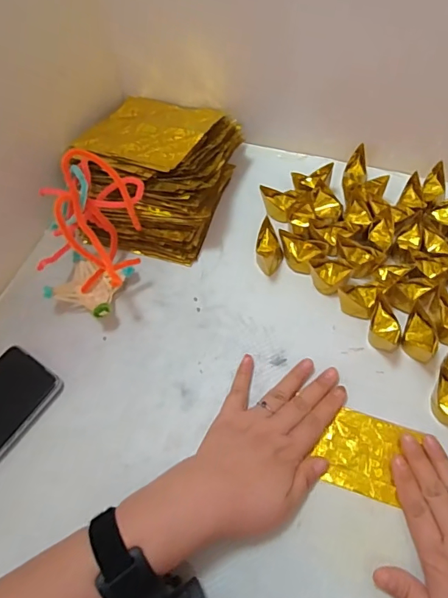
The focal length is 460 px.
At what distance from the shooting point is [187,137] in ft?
1.81

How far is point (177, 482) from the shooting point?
0.40 metres

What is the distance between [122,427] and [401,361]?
11.38 inches

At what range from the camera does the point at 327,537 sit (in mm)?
418

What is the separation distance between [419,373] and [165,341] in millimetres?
268

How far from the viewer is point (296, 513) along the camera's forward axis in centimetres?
42.1

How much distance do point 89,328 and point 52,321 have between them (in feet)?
0.16

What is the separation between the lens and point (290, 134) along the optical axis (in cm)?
64.0

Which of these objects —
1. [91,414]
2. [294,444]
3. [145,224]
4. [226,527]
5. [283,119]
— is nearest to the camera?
[226,527]

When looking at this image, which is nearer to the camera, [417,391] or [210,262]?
[417,391]

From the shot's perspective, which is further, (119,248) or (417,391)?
(119,248)

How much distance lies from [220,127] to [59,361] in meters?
0.34

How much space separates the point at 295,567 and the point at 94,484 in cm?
19.3

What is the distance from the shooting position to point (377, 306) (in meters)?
0.48

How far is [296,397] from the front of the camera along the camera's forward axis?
1.510 ft

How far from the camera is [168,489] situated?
15.53 inches

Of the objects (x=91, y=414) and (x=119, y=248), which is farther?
(x=119, y=248)

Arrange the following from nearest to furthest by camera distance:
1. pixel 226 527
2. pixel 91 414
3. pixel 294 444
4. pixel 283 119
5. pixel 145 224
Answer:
pixel 226 527 → pixel 294 444 → pixel 91 414 → pixel 145 224 → pixel 283 119

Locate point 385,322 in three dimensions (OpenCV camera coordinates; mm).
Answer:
(171, 24, 482)

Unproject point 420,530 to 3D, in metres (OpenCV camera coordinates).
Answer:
(0.164, 0.189, 0.394)

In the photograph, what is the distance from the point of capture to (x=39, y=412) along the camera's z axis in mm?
498

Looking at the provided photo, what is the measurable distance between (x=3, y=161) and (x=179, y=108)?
0.25 m

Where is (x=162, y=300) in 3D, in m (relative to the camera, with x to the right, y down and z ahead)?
(-0.069, -0.001, 0.546)
